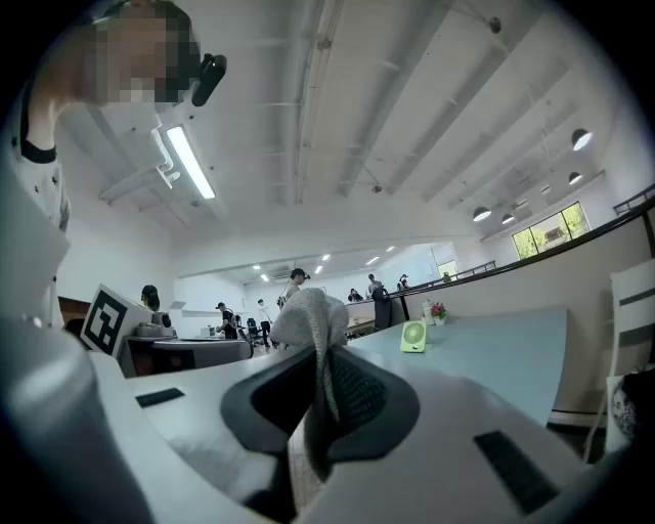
Q1. Find the cloth and give the pixel. It may not be in the frame, in which case answer 'unknown'.
A1. (307, 325)

Q2. For the spot at (399, 199) and the spot at (226, 262), whose distance to the camera is larger? Use a full sentence.
A2. Comparing the spot at (226, 262) and the spot at (399, 199), the more distant object is the spot at (399, 199).

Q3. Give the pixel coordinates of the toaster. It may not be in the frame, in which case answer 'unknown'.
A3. unknown

Q4. How far does the fan lie from the point of view of this shot (feet)? Round it. Tell me briefly. It may not be in the frame, in which case answer 'unknown'.
A4. The fan lies at roughly 2 ft from the camera.

